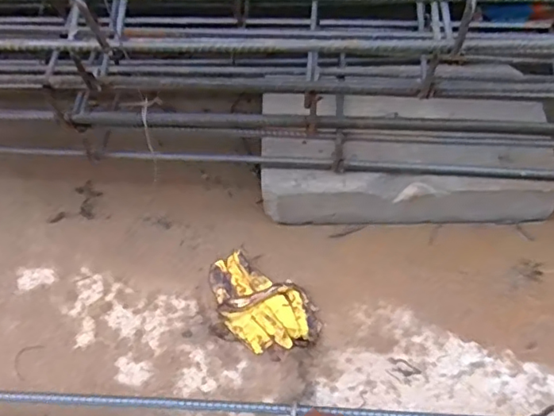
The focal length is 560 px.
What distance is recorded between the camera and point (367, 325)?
615mm

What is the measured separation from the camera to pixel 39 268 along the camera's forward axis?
0.665 m

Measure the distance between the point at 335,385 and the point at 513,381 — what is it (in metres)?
0.182

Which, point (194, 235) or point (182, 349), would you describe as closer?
point (182, 349)

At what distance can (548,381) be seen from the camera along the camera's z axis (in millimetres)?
572

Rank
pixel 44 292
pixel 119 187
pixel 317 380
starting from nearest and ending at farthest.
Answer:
pixel 317 380 < pixel 44 292 < pixel 119 187

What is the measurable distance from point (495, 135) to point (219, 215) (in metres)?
0.340

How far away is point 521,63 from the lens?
0.618 metres

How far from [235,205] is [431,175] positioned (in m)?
0.242

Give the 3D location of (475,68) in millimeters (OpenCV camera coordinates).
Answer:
(224, -157, 629)

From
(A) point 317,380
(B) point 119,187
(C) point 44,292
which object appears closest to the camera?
(A) point 317,380

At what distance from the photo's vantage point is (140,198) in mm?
714

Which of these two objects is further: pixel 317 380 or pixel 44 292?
pixel 44 292

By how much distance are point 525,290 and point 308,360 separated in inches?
10.16

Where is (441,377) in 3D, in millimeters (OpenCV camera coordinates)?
(171, 176, 578)

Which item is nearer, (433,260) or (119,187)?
(433,260)

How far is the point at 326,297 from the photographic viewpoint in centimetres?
63.5

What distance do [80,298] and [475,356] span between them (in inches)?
17.36

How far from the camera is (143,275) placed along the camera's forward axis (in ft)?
2.167

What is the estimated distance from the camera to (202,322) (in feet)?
2.039

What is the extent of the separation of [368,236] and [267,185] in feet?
0.461

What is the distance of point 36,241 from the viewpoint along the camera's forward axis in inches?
27.12

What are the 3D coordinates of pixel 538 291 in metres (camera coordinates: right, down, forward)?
(0.293, 0.094, 0.625)
